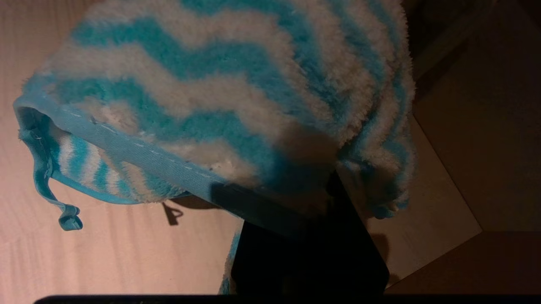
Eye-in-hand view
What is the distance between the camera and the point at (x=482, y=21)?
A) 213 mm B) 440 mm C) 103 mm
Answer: A
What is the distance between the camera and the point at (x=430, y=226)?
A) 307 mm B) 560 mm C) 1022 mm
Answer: A
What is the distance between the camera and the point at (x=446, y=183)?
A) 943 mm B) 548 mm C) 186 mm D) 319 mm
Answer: D
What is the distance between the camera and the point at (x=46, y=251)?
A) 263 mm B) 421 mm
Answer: A
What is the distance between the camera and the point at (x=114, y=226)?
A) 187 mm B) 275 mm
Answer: B
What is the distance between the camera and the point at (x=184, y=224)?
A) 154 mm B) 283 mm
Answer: B
